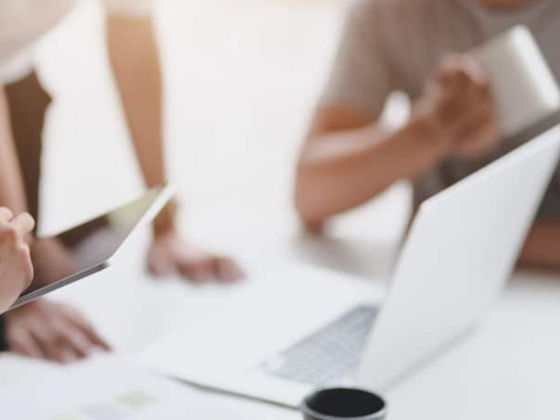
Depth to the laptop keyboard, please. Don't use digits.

four feet

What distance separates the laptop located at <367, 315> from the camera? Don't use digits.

four feet

